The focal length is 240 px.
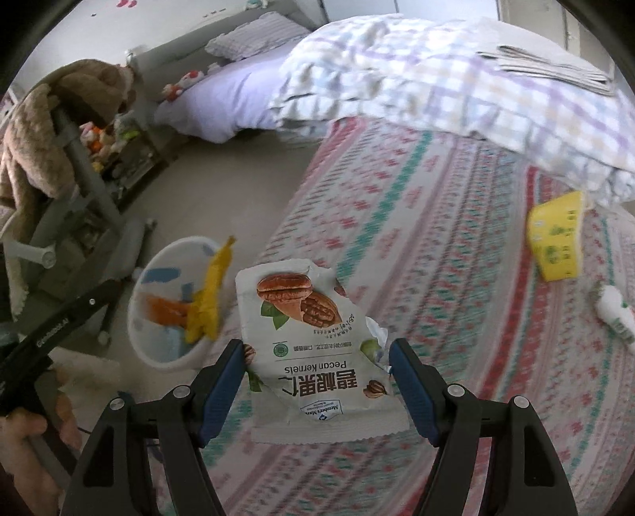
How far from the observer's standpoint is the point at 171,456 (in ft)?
0.142

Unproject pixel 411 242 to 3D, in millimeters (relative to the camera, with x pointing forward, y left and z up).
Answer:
(217, -86, 35)

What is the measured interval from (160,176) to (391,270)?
1.576 meters

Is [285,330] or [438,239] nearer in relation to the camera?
[285,330]

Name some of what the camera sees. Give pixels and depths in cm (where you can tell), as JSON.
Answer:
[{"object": "white bottle", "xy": [613, 313]}, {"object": "yellow carton", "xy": [556, 238]}, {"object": "patterned bedspread", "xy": [435, 254], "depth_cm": 20.6}]

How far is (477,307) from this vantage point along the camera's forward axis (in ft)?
0.570

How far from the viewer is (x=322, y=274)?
124 millimetres

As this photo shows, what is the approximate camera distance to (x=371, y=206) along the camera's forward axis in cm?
24.8

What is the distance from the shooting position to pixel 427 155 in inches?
10.51

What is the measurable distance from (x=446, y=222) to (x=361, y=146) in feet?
0.549

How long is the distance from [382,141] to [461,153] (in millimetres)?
113

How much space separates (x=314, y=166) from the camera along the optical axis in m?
0.308

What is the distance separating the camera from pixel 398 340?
0.349 feet

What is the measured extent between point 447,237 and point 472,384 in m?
0.136

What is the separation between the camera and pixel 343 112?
0.340 m

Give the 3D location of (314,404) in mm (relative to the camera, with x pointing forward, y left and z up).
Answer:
(100, 2, -56)

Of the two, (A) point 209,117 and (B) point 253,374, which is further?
(A) point 209,117

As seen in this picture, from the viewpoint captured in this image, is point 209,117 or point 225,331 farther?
point 209,117
